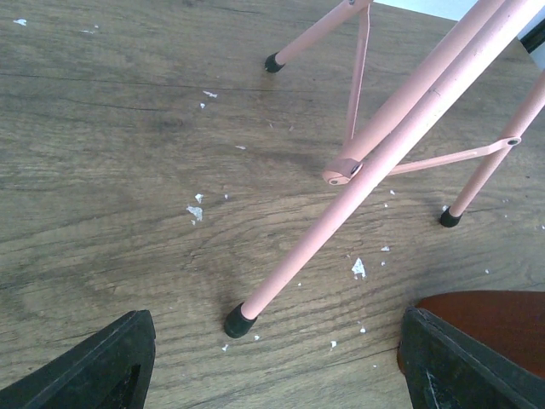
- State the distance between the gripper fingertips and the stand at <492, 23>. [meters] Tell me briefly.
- Estimated at 0.148 metres.
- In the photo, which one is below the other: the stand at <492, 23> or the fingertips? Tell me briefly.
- In the photo, the fingertips are below the stand at <492, 23>.
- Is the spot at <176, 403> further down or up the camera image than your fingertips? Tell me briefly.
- In the camera image, the spot at <176, 403> appears further down.
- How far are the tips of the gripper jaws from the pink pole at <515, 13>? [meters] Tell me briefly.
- roughly 0.152 metres
